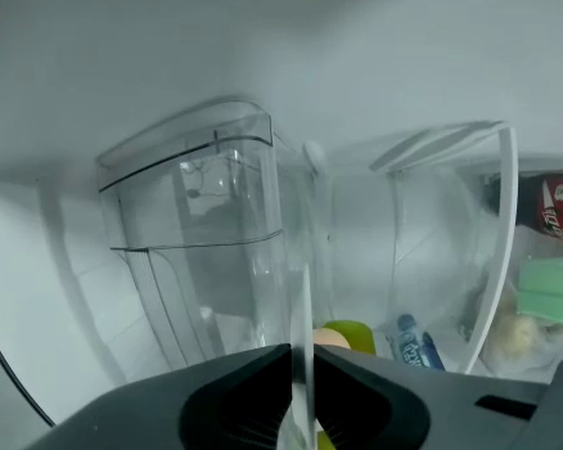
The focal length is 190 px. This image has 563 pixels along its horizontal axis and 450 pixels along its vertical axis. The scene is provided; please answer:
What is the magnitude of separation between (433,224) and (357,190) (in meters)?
0.18

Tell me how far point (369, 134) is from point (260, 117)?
3.94 inches

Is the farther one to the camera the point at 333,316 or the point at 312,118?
the point at 333,316

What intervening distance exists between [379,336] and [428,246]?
0.25 metres

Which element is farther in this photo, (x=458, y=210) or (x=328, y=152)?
(x=458, y=210)

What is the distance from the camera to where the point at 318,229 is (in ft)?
1.30

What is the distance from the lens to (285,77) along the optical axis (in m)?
0.07

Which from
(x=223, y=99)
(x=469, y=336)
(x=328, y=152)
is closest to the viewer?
(x=223, y=99)

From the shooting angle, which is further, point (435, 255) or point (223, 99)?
point (435, 255)

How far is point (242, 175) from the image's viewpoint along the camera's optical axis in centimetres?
9.9

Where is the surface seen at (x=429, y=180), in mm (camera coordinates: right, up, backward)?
(292, 98, -326)

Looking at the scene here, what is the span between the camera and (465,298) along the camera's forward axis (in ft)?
1.09

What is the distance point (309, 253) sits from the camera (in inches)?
15.86

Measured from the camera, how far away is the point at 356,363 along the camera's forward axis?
0.224ft

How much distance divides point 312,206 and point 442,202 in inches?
10.74

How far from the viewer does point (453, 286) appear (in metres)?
0.34

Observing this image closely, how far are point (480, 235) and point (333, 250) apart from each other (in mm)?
343

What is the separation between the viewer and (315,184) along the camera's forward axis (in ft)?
1.23

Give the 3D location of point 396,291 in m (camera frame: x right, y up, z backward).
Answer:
(0.261, -0.146, -0.379)

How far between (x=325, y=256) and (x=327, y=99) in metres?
0.35

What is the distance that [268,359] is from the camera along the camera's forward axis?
3.15 inches

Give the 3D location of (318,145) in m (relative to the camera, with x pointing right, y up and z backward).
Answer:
(0.035, 0.079, -0.187)

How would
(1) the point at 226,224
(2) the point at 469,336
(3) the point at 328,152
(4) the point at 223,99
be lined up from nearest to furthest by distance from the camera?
(4) the point at 223,99 < (1) the point at 226,224 < (3) the point at 328,152 < (2) the point at 469,336
